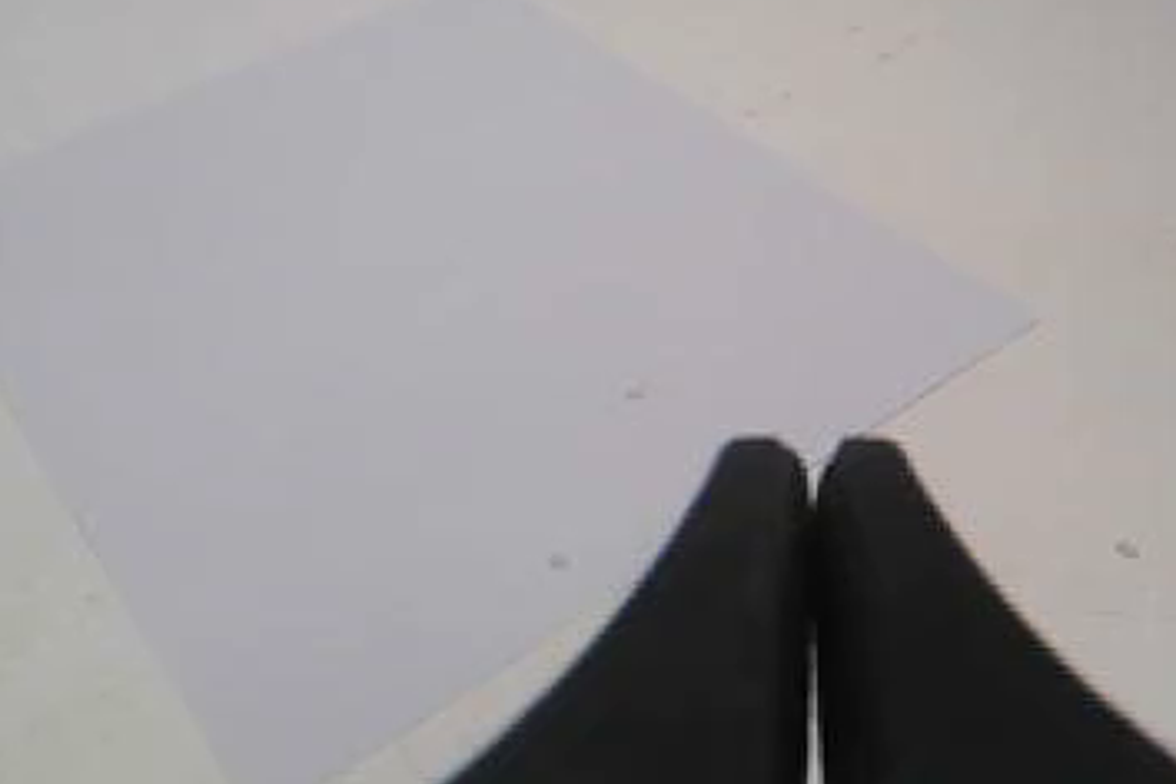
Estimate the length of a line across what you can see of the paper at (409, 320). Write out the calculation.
Real size ≈ 20.6 cm
Edge pixels: (80, 519), (725, 130)
Size in the image = √((725 - 80)² + (519 - 130)²) = 753 px
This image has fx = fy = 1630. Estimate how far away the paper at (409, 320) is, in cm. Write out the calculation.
Distance = focal length × real size / size in the image = 1630 × 20.6 / 753 = 44.6 cm
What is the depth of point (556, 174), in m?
0.48
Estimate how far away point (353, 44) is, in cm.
56.2
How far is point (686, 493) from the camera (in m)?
0.37
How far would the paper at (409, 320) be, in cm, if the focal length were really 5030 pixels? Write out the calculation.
Distance = focal length × real size / size in the image = 5030 × 20.6 / 753 = 137.6 cm
